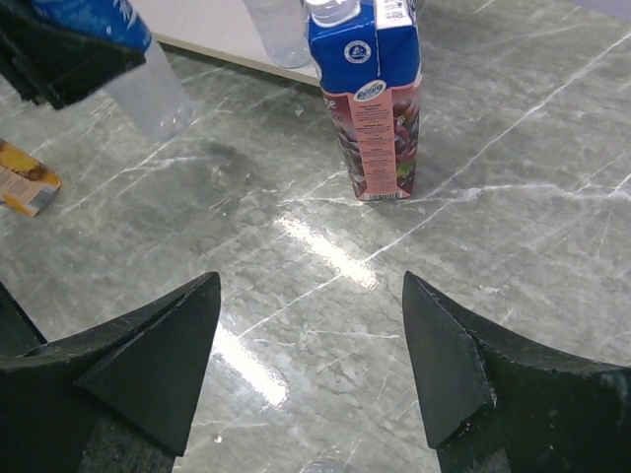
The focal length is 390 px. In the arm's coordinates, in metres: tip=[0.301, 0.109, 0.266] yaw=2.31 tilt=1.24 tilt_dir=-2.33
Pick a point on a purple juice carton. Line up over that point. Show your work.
Purple juice carton: at (365, 44)
Spot straight below the gripper: (377, 340)
Gap right in the picture ≈ 0.023 m (measured in the arm's xy plane; from this camera angle, the point appears left of the landing spot)
Gap up in the picture ≈ 0.150 m
Picture right, in the arm's axes = (cos(yaw), sin(yaw)) = (cos(2.31), sin(2.31)) = (-0.674, 0.739)
Picture up, in the arm's axes = (-sin(yaw), cos(yaw)) = (-0.739, -0.674)
Move = gap right × picture right + gap up × picture up = 0.023 × (-0.674, 0.739) + 0.150 × (-0.739, -0.674) = (-0.126, -0.084) m
Goal = tip + move = (0.301, 0.109) + (-0.126, -0.084) = (0.175, 0.025) m
Length of the move = √((-0.126)² + (-0.084)²) = 0.151 m
Lined up before the move (within 0.02 m)? 0.151 ≥ 0.02, so no
